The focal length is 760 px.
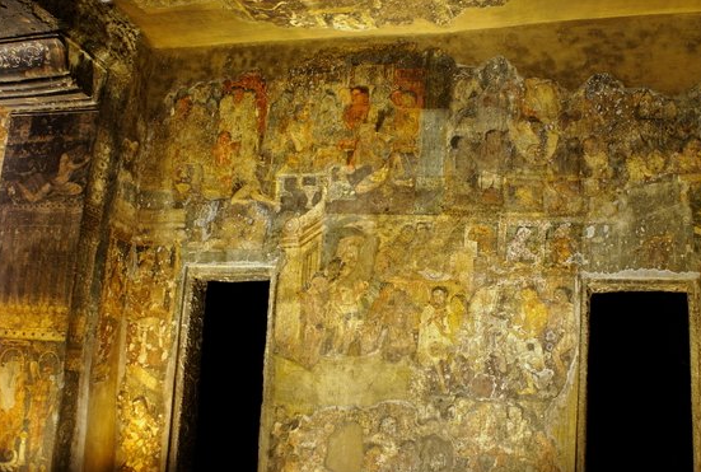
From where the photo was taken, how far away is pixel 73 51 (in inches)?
256

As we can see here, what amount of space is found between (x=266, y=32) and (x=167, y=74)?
1.15 meters

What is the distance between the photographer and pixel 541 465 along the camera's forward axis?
19.3ft

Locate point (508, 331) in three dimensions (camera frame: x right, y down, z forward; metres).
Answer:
(1.30, 0.79, 6.19)

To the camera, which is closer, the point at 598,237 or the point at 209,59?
the point at 598,237

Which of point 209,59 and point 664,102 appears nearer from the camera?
point 664,102

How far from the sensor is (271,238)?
6.98 meters

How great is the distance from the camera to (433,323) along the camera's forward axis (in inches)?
251

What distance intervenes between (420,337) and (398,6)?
286 cm

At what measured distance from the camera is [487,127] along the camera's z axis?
665 cm

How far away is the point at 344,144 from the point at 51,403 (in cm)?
338

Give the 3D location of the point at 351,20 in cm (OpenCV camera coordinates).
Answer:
(1, -194, 689)

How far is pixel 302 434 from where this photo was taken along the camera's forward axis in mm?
6497

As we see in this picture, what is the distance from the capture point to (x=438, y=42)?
6.97 m

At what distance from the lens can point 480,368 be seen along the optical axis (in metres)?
6.19

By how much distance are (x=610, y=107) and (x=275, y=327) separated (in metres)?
3.48

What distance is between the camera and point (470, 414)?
6119 millimetres

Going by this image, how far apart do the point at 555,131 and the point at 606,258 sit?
1.19m

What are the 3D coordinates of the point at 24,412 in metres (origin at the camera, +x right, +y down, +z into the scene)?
(-2.74, 1.49, 6.36)

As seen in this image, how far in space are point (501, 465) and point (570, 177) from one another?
2.44 metres
